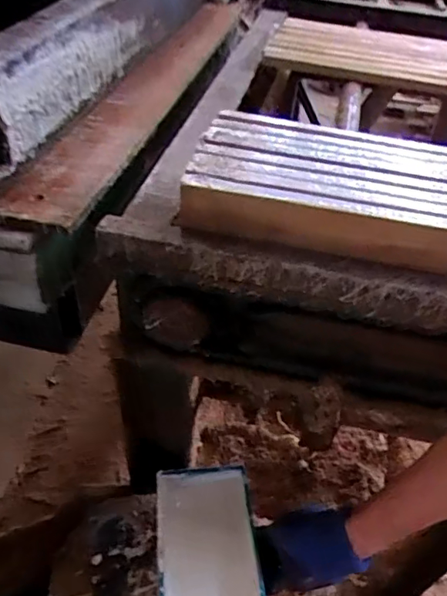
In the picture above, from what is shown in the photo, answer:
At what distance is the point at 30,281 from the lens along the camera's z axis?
569 millimetres

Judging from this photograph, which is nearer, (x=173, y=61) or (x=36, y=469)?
(x=173, y=61)

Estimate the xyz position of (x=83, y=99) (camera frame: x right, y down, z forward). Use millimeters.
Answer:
(-191, -268, 729)

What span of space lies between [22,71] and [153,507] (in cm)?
57.5

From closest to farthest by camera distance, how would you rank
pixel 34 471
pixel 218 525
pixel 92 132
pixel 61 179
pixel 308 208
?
1. pixel 308 208
2. pixel 218 525
3. pixel 61 179
4. pixel 92 132
5. pixel 34 471

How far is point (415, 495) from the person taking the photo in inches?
16.84

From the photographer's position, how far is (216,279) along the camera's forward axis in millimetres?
485

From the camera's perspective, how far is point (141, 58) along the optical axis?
3.202ft

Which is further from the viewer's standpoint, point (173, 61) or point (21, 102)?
point (173, 61)

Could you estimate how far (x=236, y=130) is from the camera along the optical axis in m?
0.55

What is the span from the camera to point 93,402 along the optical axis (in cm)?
142.9

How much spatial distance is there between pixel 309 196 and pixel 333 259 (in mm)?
61

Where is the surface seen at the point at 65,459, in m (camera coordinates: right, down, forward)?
(-0.401, 0.412, 1.231)

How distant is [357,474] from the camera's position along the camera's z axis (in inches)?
48.53

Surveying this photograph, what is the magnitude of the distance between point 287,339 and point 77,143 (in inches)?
15.67

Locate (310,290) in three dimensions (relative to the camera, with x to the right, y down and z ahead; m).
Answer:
(0.083, -0.006, 0.470)

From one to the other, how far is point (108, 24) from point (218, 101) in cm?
23.1

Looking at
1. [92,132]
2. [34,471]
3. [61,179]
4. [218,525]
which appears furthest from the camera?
[34,471]

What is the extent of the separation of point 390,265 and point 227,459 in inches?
36.95

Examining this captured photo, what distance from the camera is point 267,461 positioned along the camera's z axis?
1.26m

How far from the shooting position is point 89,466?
4.028 feet

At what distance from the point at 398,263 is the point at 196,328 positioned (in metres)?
0.22
